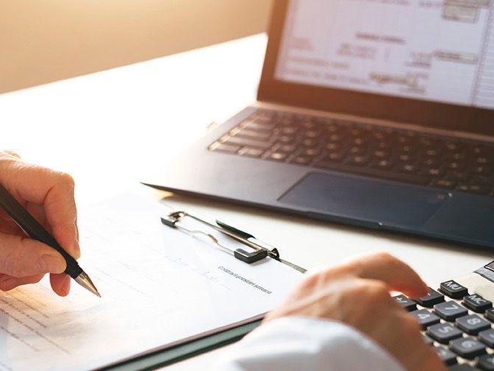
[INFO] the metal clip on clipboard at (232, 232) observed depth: 0.848m
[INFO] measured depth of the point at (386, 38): 1.035m
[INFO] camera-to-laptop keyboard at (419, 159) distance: 0.947m
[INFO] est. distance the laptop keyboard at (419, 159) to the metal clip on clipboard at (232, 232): 0.167m
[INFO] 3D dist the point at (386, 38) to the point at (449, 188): 0.171m
